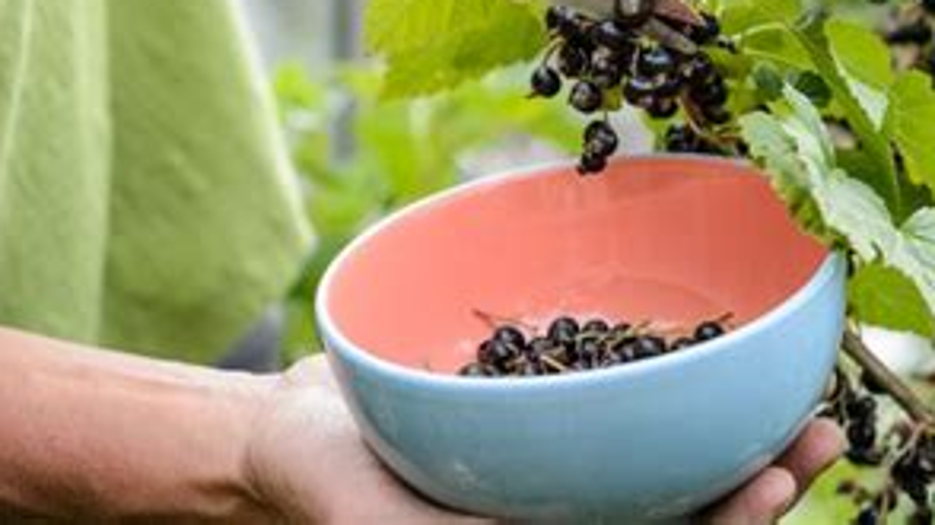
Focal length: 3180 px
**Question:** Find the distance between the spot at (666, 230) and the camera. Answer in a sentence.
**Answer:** The image puts the spot at (666, 230) at a depth of 985 mm.

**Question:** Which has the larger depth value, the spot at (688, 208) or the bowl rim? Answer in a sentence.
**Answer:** Depth comparison of the spot at (688, 208) and the bowl rim: the farther is the spot at (688, 208).

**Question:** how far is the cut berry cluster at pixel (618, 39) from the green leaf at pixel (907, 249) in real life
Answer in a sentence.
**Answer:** distance from the green leaf at pixel (907, 249) to the cut berry cluster at pixel (618, 39) is roughly 99 mm

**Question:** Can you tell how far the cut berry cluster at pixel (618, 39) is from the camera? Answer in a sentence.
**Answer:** Along the camera's viewing axis, the cut berry cluster at pixel (618, 39) is 883 mm out.

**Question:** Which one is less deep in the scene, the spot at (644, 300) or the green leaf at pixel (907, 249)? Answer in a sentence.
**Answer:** Between the green leaf at pixel (907, 249) and the spot at (644, 300), the nearer to the camera turns out to be the green leaf at pixel (907, 249).

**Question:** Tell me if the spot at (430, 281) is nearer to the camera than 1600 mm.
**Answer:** yes

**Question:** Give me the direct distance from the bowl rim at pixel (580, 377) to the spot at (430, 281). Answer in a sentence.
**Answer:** The bowl rim at pixel (580, 377) and the spot at (430, 281) sit about 146 mm from each other.

